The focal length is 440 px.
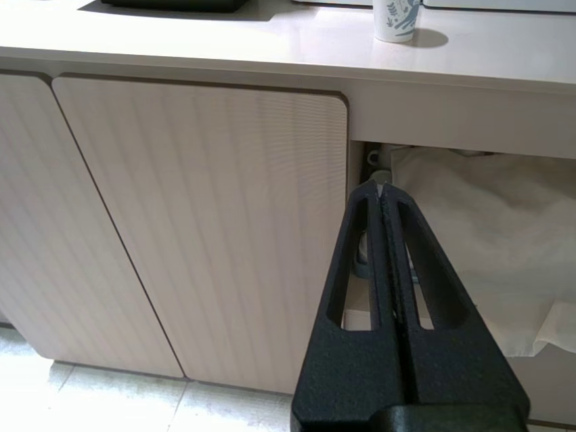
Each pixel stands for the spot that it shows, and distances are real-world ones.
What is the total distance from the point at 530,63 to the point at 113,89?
0.539 meters

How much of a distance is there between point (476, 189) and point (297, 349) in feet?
1.630

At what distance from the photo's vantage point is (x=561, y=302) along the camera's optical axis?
2.567 ft

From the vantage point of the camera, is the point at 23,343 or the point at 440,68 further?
the point at 23,343

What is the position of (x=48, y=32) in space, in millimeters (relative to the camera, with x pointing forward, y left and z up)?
(653, 327, 253)

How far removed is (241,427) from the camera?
3.614ft

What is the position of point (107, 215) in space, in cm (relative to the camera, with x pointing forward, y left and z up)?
(80.1, 30.5, 0.1)

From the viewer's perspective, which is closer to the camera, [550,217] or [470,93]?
[470,93]

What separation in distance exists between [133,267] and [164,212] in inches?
7.38

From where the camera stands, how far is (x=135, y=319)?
3.360 ft

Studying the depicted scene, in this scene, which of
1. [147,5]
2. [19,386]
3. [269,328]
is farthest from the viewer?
[19,386]

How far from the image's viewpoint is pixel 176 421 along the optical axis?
3.717ft

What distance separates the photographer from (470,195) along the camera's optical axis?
2.608 feet

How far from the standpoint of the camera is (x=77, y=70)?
62.3 cm

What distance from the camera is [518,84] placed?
0.486 meters

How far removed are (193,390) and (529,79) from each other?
3.489ft

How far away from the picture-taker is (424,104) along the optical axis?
21.13 inches

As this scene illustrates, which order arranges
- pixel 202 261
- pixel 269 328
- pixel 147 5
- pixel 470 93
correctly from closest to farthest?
1. pixel 470 93
2. pixel 147 5
3. pixel 202 261
4. pixel 269 328

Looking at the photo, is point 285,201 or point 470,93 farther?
point 285,201

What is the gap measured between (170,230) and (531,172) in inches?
26.07

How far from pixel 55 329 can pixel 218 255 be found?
57.9cm

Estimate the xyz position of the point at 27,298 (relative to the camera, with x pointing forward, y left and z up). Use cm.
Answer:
(106.0, 57.4, -18.3)

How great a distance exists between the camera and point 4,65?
2.121 feet
